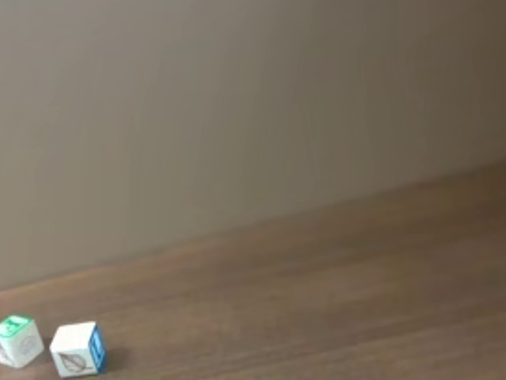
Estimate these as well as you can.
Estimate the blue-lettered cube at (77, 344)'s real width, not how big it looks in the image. About 3.8 cm.
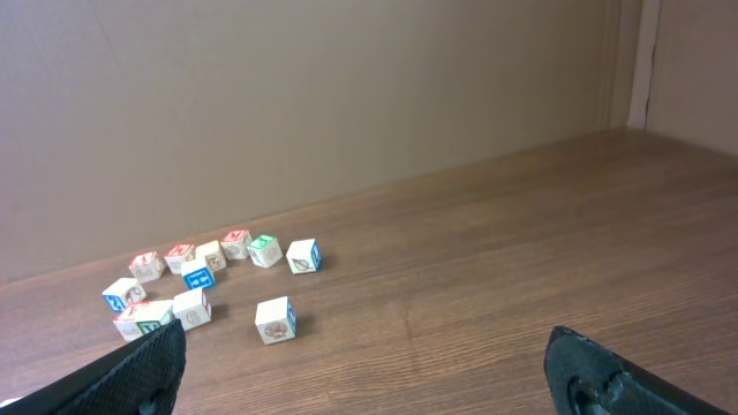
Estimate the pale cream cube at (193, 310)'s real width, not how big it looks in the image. About 3.5 cm.
